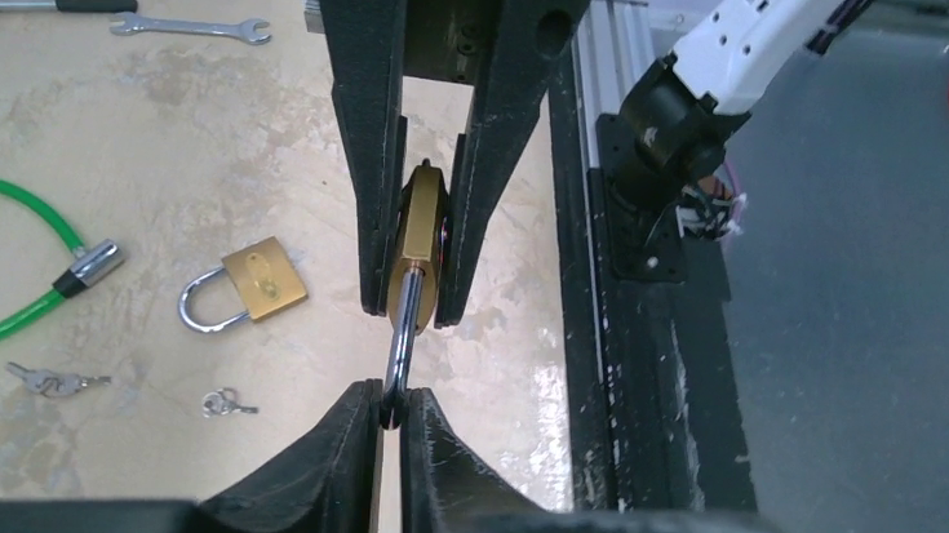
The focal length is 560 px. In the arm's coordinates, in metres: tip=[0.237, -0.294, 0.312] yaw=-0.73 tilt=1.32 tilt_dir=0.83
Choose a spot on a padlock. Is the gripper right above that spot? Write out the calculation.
Padlock: at (258, 269)
Where the gripper would land: (392, 396)
Offset right in the image ≈ -0.116 m
Offset up in the image ≈ 0.199 m
Image right, in the arm's axes = (cos(yaw), sin(yaw)) = (cos(-0.73), sin(-0.73)) = (0.745, -0.667)
Image up, in the arm's axes = (-sin(yaw), cos(yaw)) = (0.667, 0.745)
Move = offset right × image right + offset up × image up = -0.116 × (0.745, -0.667) + 0.199 × (0.667, 0.745) = (0.046, 0.226) m
Target = tip + move = (0.237, -0.294) + (0.046, 0.226) = (0.283, -0.068) m
Length of the move = √(0.046² + 0.226²) = 0.231 m
Lined up (within 0.02 m)? 0.231 ≥ 0.02, so no
